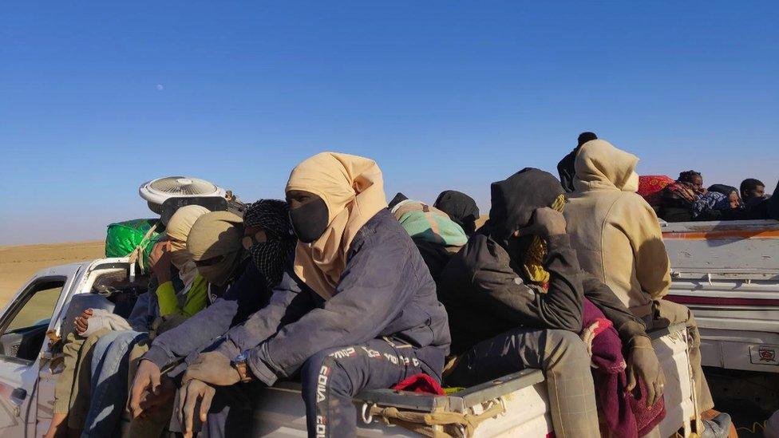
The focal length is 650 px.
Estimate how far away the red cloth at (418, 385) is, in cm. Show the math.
Edges: (392, 386), (445, 392)
Physical size ≈ 19.5 cm
Size in pixels = √((445 − 392)² + (392 − 386)²) = 53 px
Depth = focal length × physical size / size in pixels = 650 × 19.5 / 53 = 239.2 cm
